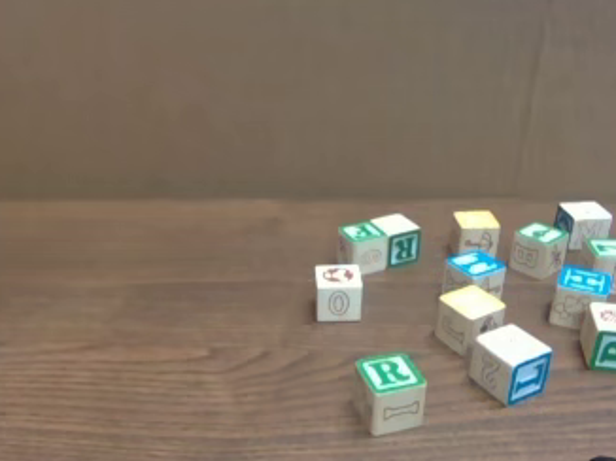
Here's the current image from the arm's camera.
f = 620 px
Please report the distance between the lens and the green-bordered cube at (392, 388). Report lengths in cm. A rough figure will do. 32 cm, roughly.
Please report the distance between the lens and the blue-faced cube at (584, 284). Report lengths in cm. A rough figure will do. 39 cm, roughly.
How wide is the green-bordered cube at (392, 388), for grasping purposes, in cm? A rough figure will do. About 4 cm, judging by the image.
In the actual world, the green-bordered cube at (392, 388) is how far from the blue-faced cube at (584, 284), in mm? Straight line: 169 mm.
